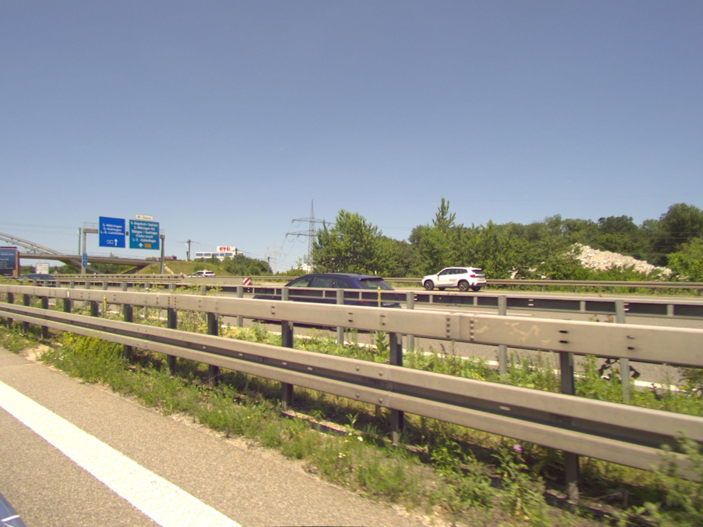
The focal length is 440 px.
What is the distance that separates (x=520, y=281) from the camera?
3513 centimetres

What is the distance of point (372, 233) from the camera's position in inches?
1844

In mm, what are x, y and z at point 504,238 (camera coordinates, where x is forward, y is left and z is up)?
(35440, -11998, 1912)

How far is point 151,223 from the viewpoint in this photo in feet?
236

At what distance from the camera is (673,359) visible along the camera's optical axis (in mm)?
2417

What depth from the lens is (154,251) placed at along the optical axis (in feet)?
236

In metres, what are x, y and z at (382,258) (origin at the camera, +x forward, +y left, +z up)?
(47.21, -3.33, 0.48)

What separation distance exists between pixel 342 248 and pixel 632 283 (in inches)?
1016

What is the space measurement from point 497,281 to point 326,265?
24.7m

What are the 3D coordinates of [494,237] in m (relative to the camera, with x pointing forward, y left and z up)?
(34.78, -11.02, 1.97)

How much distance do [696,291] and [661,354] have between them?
90.9ft

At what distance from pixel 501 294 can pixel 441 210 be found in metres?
75.3

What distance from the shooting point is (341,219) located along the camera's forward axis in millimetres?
48916

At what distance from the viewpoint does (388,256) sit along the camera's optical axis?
46.0m

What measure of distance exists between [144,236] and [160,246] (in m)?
3.13

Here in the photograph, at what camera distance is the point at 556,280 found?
33.1m

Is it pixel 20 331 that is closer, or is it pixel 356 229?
pixel 20 331

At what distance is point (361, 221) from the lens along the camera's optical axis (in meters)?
47.6

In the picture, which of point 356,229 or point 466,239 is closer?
point 466,239

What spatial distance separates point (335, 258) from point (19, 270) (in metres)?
31.9

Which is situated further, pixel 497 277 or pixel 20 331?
pixel 497 277

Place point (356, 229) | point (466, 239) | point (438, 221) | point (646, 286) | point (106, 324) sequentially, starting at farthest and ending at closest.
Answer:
1. point (438, 221)
2. point (356, 229)
3. point (466, 239)
4. point (646, 286)
5. point (106, 324)

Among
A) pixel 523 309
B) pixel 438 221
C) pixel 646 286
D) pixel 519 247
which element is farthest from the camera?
pixel 438 221
